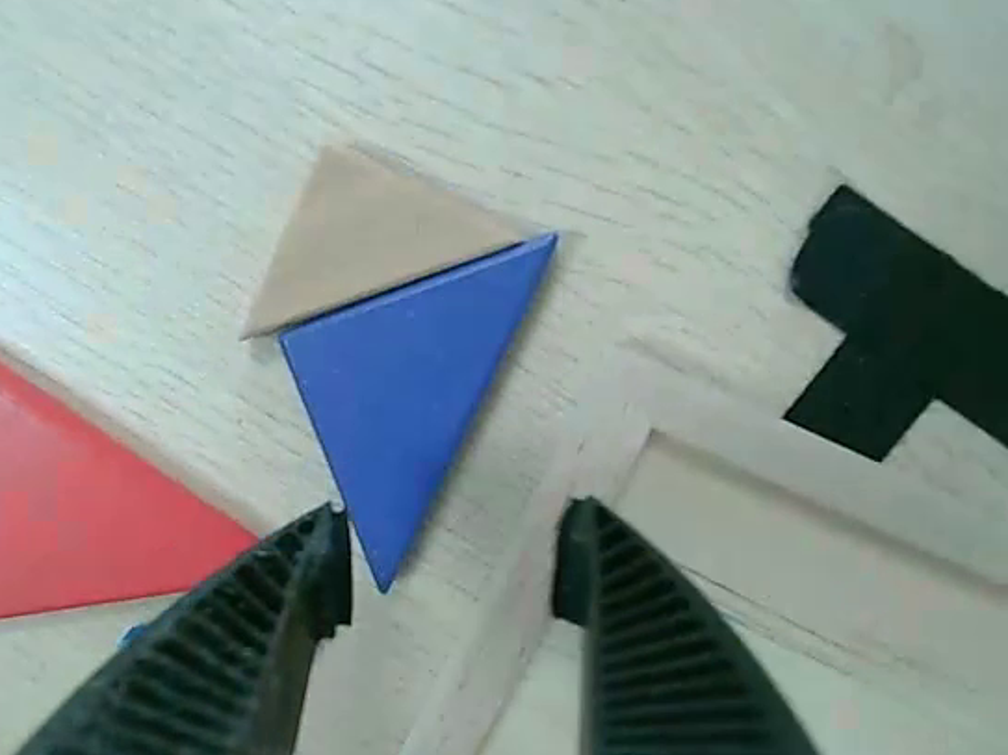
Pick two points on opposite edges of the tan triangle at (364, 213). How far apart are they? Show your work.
True size ≈ 2.5 cm
Edge pixels: (339, 145), (392, 287)
Size in the image = √((392 - 339)² + (287 - 145)²) = 152 px
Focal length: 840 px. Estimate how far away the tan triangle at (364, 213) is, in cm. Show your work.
Depth = focal length × true size / size in the image = 840 × 2.5 / 152 = 13.8 cm
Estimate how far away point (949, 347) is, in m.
0.142
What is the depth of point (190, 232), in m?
0.145
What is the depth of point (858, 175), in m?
0.138
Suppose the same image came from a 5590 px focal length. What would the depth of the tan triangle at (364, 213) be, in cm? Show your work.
Depth = focal length × true size / size in the image = 5590 × 2.5 / 152 = 91.9 cm
